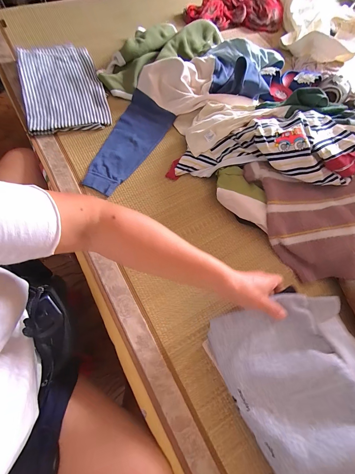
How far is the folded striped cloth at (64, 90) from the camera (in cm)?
60.6
